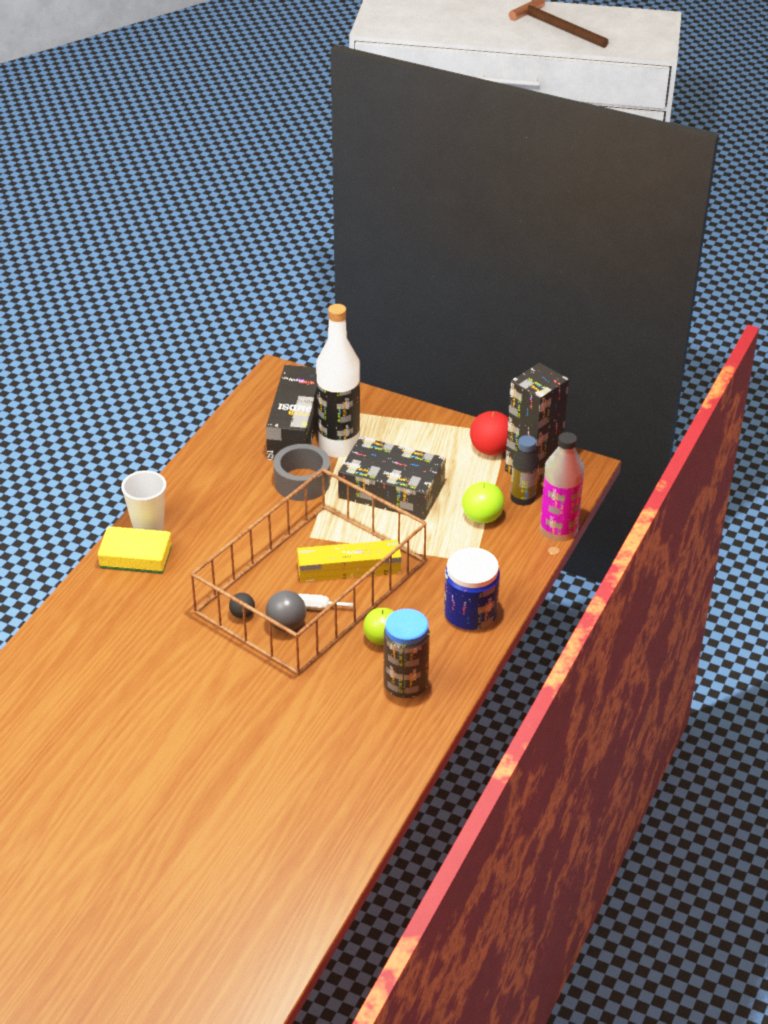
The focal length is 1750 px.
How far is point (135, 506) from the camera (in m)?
2.949
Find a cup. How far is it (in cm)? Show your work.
Position in the image: (145, 500)
Opposite edges: (144, 471), (144, 529)
Apparent span = 529 - 471 = 58 px
Real span ≈ 10.0 cm
Distance from the camera = focal length · real span / apparent span = 1750 · 10.0 / 58 = 301.7 cm
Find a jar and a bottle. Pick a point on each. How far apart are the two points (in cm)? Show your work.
Jar: at (471, 589), depth ≈ 278.1 cm
Bottle: at (562, 491), depth ≈ 292.8 cm
Difference in the image plane ≈ 22.5 cm
Depth difference = 292.8 - 278.1 = 14.7 cm
Distance = √(difference in the image plane² + depth difference²) = √(22.5² + 14.7²) = 26.9 cm
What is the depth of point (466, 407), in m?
3.684
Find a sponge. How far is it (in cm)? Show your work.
Position in the image: (135, 550)
Opposite edges: (100, 547), (169, 553)
Apparent span = √((169 - 100)² + (553 - 547)²) = 69 px
Real span ≈ 11.7 cm
Distance from the camera = focal length · real span / apparent span = 1750 · 11.7 / 69 = 296.7 cm
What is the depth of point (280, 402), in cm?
316.5
